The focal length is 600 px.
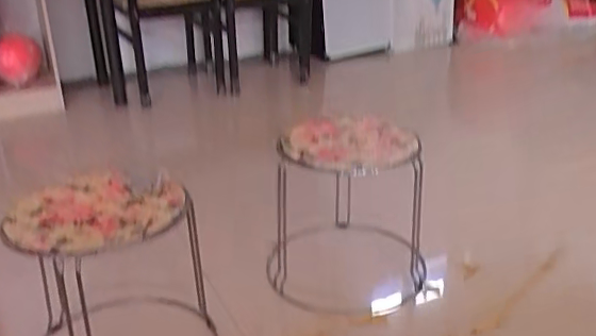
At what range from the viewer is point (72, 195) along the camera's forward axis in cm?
103.0

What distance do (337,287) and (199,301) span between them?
1.489ft

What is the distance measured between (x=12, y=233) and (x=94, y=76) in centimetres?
198.8

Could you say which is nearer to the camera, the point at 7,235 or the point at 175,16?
the point at 7,235

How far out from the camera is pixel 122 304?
1307 mm

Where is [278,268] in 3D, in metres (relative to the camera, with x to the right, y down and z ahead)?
(-0.044, 0.226, 1.356)

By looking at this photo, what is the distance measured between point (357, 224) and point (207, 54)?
56.69 inches

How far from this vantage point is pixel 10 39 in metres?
2.310

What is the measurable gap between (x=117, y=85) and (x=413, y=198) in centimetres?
173.7

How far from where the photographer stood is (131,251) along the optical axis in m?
1.252

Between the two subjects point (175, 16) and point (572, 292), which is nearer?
point (572, 292)

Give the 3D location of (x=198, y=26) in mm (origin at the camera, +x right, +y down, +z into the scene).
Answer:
(-432, -617, 2618)

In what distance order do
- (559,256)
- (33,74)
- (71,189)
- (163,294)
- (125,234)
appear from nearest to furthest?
(125,234), (71,189), (163,294), (559,256), (33,74)

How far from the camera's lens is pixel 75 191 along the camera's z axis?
103.8 cm

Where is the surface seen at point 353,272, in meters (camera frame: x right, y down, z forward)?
(0.146, 0.274, 1.578)

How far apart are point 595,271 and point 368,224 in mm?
552

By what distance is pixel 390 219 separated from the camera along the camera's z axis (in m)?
1.498

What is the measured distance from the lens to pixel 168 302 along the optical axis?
4.173ft

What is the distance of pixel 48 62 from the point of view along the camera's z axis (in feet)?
8.024

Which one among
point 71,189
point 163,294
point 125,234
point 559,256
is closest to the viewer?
point 125,234

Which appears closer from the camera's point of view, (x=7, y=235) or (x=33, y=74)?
(x=7, y=235)

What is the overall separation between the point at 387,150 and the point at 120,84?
173.3 cm

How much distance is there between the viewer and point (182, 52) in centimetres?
275.9
